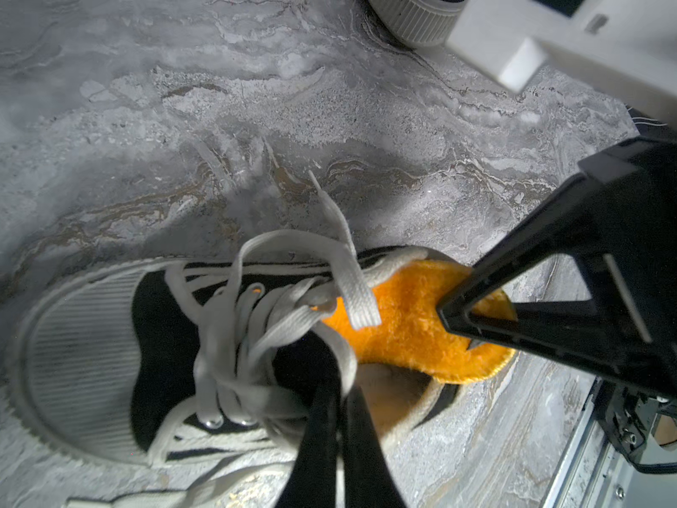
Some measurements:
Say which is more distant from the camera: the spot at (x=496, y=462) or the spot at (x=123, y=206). The farther one is the spot at (x=496, y=462).
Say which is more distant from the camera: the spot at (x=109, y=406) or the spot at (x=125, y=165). The farther one is the spot at (x=125, y=165).
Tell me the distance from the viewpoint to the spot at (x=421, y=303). 13.6cm or so.
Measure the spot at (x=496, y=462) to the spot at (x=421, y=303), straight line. Estimated: 19.6cm.
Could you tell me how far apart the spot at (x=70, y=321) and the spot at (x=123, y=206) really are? About 5.9cm, straight-line.
